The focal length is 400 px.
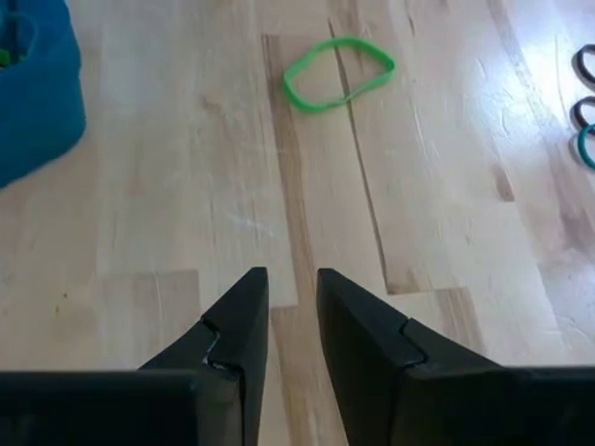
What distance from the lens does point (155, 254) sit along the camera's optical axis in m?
0.18

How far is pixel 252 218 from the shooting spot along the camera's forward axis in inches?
7.61

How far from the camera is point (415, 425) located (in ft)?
0.18

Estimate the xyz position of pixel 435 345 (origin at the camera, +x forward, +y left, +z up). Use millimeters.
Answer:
(66, -22, -19)

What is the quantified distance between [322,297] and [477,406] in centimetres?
5.5

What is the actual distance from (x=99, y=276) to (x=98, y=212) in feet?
0.10

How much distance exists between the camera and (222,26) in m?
0.23

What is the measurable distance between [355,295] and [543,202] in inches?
7.83

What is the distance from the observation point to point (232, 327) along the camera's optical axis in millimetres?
72

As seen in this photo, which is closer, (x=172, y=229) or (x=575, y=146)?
(x=172, y=229)

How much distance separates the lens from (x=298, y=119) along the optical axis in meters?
0.22

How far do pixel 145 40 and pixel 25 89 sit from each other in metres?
0.10

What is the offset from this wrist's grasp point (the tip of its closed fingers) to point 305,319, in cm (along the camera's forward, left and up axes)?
(7.4, -0.2, -2.5)

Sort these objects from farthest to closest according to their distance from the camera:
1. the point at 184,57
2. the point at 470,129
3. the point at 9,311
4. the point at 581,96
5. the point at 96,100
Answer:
the point at 581,96 → the point at 470,129 → the point at 184,57 → the point at 96,100 → the point at 9,311

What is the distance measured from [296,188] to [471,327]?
0.353ft

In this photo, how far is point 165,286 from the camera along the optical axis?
0.17m

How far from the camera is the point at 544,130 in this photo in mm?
258

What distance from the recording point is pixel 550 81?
0.902ft

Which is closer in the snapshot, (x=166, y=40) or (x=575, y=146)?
(x=166, y=40)

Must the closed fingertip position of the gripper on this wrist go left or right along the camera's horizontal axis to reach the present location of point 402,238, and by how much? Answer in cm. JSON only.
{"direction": "right", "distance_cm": 5.1}

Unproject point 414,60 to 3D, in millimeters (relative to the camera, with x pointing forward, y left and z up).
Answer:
(253, -71, 100)

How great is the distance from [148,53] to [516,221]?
219 millimetres

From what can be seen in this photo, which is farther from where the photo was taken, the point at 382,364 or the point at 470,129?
the point at 470,129

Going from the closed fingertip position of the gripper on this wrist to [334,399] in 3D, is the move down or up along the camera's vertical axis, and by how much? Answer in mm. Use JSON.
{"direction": "down", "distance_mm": 57}

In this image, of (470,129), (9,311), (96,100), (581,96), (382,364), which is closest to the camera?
(382,364)

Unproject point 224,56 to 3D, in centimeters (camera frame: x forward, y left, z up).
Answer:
(22.1, 4.1, 9.3)

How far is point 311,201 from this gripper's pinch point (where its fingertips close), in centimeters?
9.9
